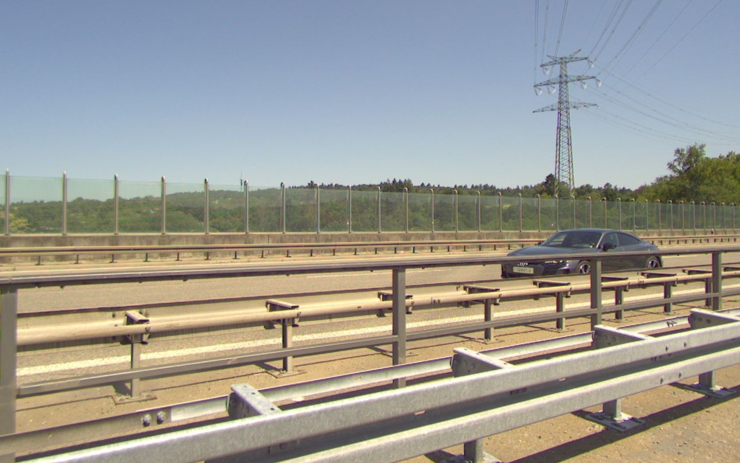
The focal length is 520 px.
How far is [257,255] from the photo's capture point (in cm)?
2305

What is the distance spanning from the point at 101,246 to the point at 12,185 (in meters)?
12.8

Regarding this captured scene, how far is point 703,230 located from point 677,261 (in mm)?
46637

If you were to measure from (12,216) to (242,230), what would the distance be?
9.52 m

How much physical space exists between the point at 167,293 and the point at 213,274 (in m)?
4.09

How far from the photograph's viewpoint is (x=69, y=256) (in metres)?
9.33

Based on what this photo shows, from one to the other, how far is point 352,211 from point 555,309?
20.3 meters

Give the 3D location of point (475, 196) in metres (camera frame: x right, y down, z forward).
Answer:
(6.81, -2.20, 34.38)

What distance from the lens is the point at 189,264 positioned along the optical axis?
18.6m

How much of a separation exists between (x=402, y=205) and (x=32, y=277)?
920 inches

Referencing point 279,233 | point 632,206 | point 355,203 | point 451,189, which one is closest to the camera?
point 279,233

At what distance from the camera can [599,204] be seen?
42.5 meters

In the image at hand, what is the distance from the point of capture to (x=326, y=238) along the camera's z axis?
1074 inches

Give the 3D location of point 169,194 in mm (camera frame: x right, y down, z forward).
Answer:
(-9045, -1601, 22528)

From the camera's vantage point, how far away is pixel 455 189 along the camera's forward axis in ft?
108

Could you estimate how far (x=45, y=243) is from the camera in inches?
356

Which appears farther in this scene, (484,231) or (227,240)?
(484,231)

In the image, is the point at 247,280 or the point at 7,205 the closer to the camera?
the point at 247,280

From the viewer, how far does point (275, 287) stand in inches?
466

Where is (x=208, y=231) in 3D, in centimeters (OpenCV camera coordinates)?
(-754, -1, 2348)

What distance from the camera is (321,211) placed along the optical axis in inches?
1078

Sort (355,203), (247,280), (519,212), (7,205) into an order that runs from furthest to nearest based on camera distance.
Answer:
(519,212)
(355,203)
(7,205)
(247,280)

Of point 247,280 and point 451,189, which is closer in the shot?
point 247,280
